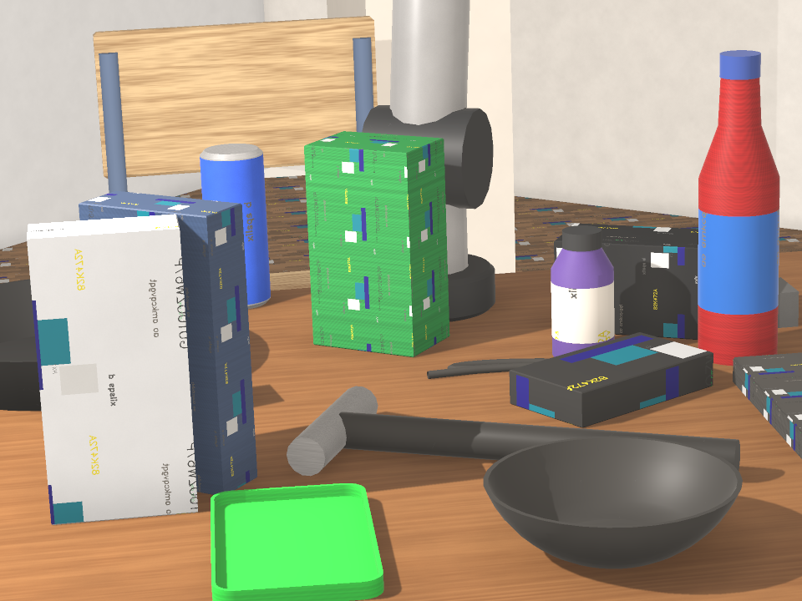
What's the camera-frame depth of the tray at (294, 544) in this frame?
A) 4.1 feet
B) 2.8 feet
A

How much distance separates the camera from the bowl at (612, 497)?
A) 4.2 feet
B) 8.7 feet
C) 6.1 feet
A

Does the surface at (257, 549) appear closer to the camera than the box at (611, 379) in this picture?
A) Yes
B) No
A

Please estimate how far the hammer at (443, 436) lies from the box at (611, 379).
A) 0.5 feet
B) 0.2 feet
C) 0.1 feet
A

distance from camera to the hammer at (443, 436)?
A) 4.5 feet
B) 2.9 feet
A

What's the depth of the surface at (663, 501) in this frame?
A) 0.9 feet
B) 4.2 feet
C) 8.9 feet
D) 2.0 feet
B

